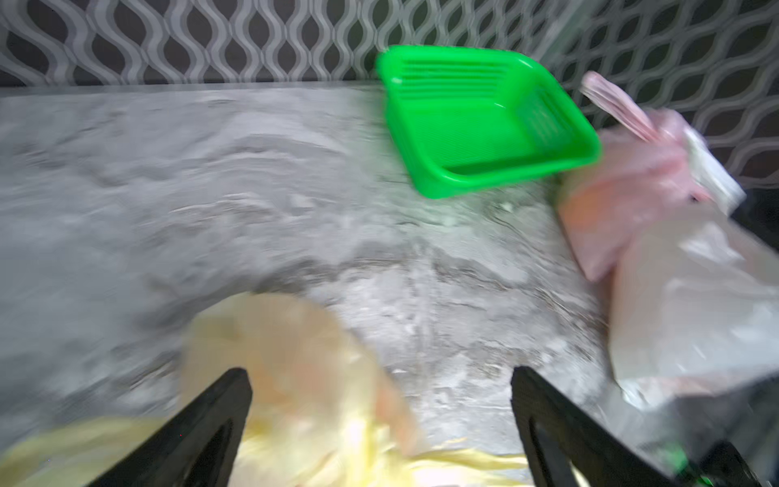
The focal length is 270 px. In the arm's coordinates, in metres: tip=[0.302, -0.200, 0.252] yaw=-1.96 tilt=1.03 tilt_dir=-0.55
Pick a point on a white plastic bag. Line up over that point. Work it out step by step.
White plastic bag: pixel (693, 333)
Spot straight below the gripper: (327, 397)
Offset right in the image ≈ 0.403 m
Offset up in the image ≈ 0.059 m
Image right, in the arm's axes = (cos(yaw), sin(yaw)) = (cos(-1.96), sin(-1.96)) = (-0.379, -0.925)
Image up, in the arm's axes = (-sin(yaw), cos(yaw)) = (0.925, -0.379)
Move = offset right × image right + offset up × image up = 0.403 × (-0.379, -0.925) + 0.059 × (0.925, -0.379) = (-0.098, -0.395) m
Target = tip + move = (0.302, -0.200) + (-0.098, -0.395) = (0.204, -0.595) m
Distance to move = √((-0.098)² + (-0.395)²) = 0.407 m
Already lined up (within 0.02 m)? 0.407 ≥ 0.02, so no
